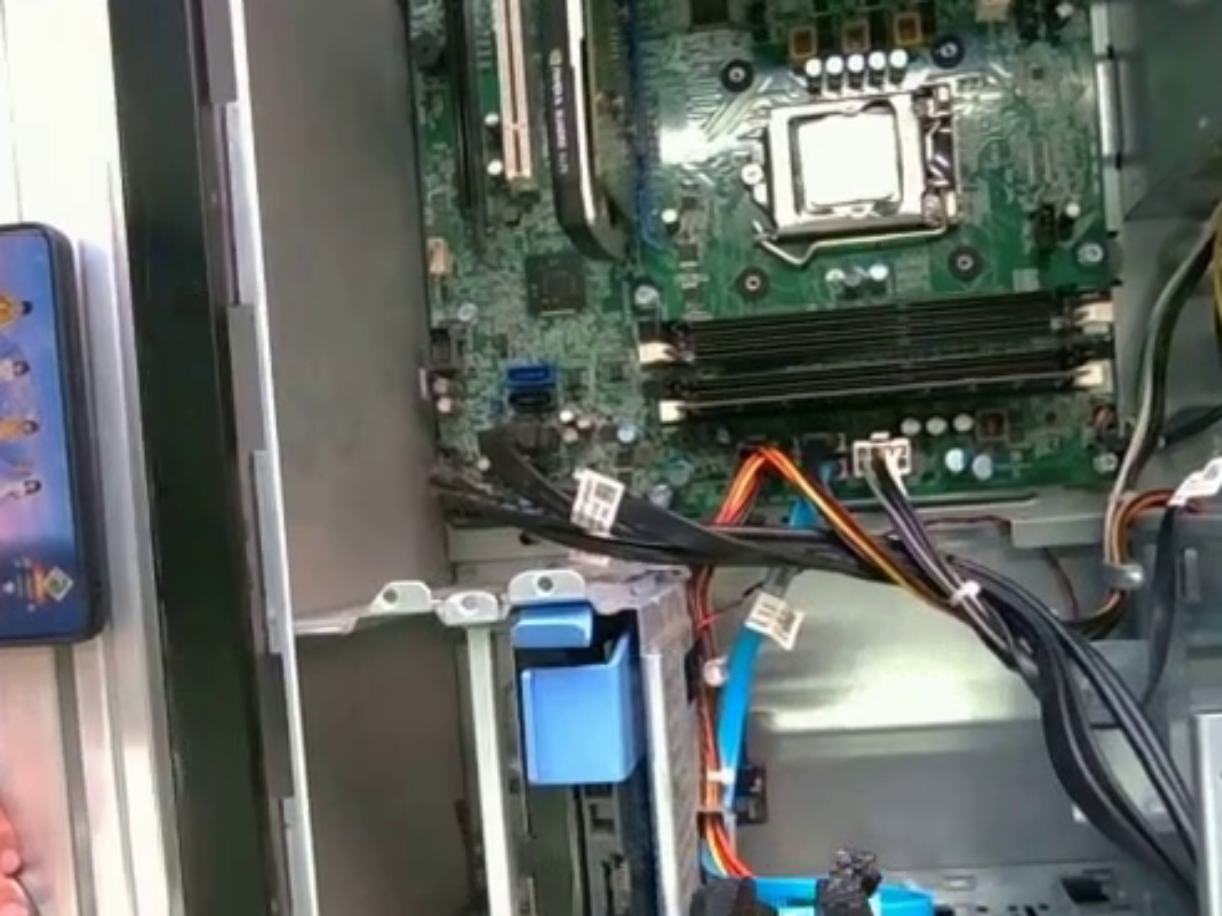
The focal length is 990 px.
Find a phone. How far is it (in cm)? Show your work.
Position in the image: (16, 521)
Endpoints: (17, 227), (17, 643)
Size in the image = 643 - 227 = 416 px
Physical size ≈ 16.4 cm
Distance from the camera = focal length * physical size / size in the image = 990 * 16.4 / 416 = 39.0 cm
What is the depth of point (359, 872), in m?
0.281
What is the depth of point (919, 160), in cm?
34.2
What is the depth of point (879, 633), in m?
0.369
